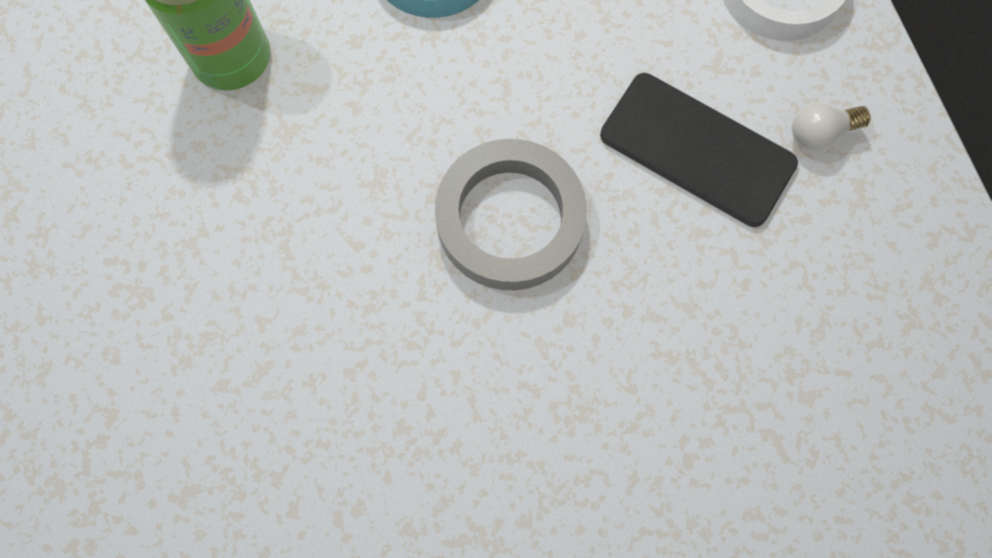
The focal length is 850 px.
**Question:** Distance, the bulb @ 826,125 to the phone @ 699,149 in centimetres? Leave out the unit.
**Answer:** 9.2

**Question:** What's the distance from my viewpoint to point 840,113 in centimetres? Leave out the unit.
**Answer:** 62.8

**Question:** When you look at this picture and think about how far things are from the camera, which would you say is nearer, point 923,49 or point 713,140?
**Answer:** point 713,140

